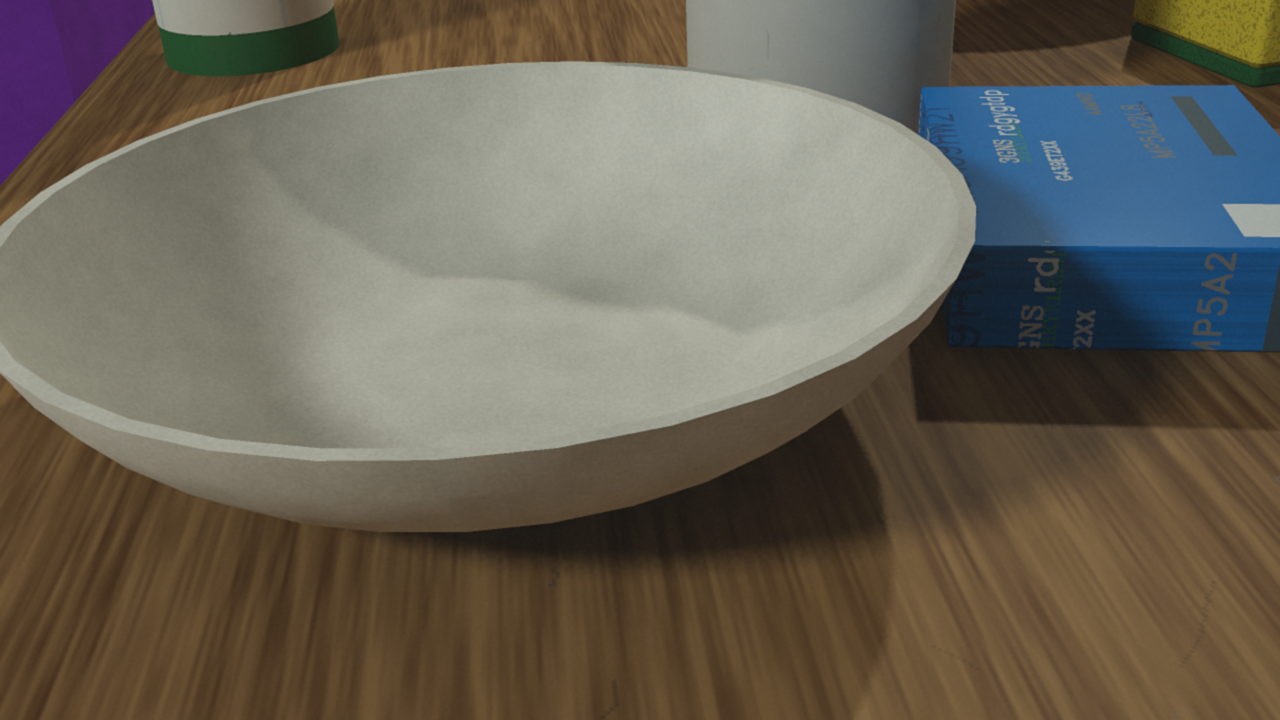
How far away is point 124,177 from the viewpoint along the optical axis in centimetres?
28.9

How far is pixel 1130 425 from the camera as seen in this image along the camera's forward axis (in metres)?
0.253

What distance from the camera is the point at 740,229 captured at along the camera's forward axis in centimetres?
30.7

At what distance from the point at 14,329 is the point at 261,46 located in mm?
273

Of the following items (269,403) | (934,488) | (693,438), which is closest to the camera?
(693,438)

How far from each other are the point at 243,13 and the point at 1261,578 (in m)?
0.388

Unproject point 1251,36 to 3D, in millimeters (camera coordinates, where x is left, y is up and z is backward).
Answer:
(-191, 101, -420)

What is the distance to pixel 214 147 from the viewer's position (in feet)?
1.012

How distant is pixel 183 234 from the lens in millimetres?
295

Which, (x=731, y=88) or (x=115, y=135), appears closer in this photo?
(x=731, y=88)

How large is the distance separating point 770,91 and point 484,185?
7.4 cm

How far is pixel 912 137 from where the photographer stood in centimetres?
27.8

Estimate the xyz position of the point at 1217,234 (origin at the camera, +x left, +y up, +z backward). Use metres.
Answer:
(-0.117, 0.025, -0.271)

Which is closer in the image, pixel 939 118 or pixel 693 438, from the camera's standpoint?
pixel 693 438

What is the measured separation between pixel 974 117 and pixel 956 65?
0.128m

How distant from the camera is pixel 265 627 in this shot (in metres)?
0.212

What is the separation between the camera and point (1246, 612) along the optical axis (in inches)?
8.08
